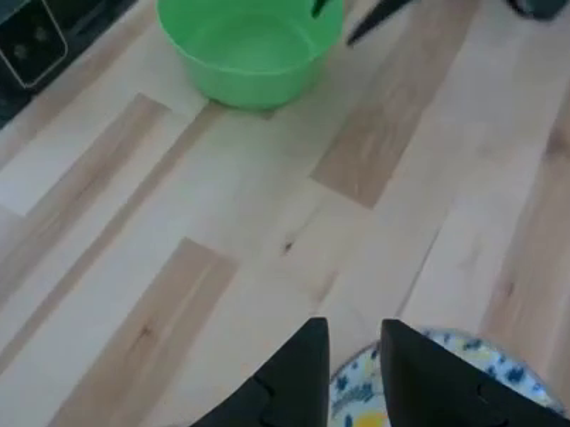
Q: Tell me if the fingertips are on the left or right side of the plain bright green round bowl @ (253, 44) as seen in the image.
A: Right
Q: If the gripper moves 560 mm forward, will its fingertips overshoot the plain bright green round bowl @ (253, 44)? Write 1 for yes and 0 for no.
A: 1
